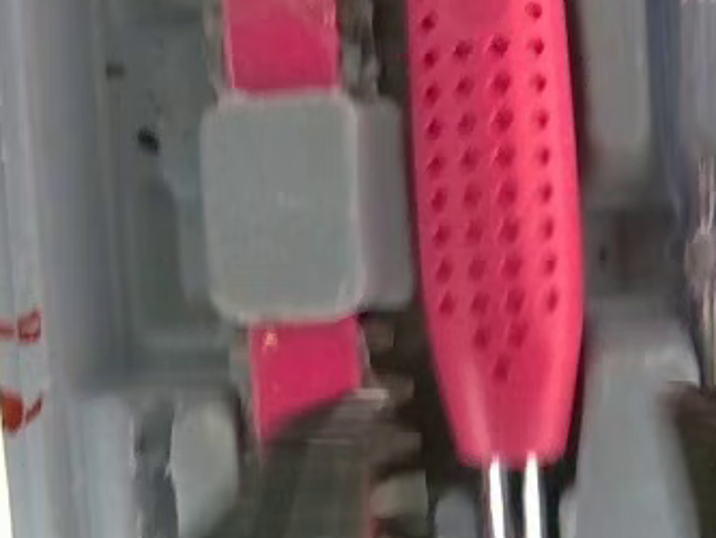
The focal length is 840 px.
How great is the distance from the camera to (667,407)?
0.356 feet

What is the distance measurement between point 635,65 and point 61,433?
3.90 inches

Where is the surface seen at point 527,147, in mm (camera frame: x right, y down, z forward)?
(22, -16, 110)

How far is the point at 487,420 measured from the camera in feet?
0.366

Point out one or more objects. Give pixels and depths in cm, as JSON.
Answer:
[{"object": "red screwdriver", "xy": [493, 171], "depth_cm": 11.1}]

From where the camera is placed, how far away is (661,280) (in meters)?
0.116

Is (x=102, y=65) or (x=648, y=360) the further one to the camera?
(x=102, y=65)

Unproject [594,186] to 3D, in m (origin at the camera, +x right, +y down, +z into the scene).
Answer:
(0.034, -0.012, 0.119)

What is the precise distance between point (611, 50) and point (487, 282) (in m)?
0.038

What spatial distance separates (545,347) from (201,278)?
2.08 inches

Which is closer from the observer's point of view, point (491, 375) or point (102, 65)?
point (491, 375)

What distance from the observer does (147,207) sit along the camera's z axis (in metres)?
0.132

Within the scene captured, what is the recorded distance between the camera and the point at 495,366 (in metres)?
0.111

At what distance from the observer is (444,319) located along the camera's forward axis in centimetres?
11.4

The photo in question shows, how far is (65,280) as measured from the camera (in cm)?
13.0

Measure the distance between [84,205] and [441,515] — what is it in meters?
0.071

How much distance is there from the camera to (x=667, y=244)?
0.116 meters
